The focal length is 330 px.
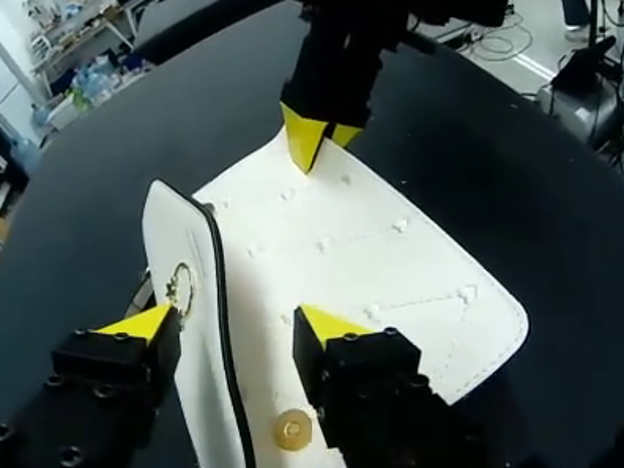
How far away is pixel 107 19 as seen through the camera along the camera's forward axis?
312.5 centimetres

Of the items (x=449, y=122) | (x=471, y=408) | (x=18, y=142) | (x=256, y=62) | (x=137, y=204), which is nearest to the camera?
(x=471, y=408)

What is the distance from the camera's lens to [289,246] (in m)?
0.18

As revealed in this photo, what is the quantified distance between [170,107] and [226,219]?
1.070ft

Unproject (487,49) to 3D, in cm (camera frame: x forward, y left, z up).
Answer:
(148.2, -105.6, 95.4)

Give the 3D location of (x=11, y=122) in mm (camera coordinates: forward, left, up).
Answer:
(2564, 3473, 1245)

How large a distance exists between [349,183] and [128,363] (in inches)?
5.71

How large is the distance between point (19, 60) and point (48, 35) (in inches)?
26.36

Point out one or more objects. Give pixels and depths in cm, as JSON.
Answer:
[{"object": "bag", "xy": [378, 259], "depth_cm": 15.3}]

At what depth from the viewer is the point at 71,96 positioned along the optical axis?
2992 millimetres

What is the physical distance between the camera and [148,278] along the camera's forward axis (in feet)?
0.82

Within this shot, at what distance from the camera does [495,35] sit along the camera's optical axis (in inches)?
60.33

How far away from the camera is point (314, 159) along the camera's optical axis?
7.95 inches

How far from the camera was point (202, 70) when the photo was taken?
479mm

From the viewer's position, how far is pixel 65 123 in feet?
10.13

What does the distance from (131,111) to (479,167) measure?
21.08 inches

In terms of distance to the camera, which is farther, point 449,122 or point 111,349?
point 449,122

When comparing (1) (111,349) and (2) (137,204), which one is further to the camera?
(2) (137,204)
